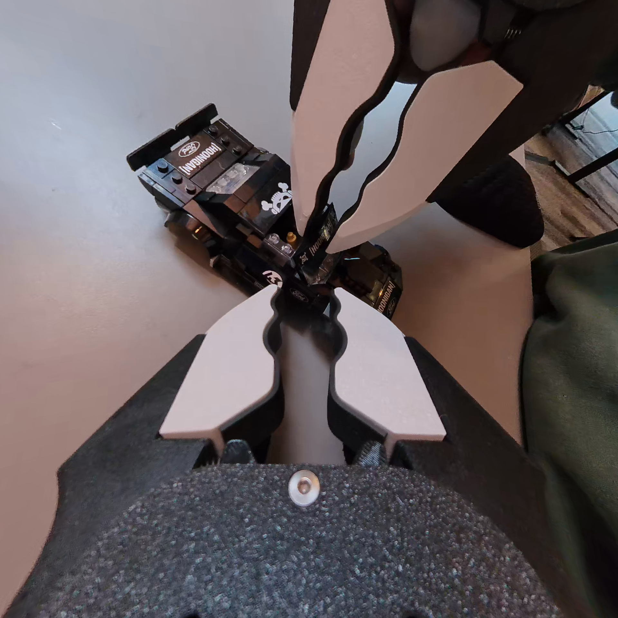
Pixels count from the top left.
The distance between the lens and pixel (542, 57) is 7.4 cm.
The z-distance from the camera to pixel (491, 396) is 21.5 cm.
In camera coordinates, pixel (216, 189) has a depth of 13.5 cm.
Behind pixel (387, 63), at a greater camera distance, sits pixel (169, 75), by 9.1 cm.
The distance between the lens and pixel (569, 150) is 271.9 cm.
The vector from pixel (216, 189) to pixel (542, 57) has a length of 13.1 cm.
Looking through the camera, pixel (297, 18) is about 8.7 cm away.
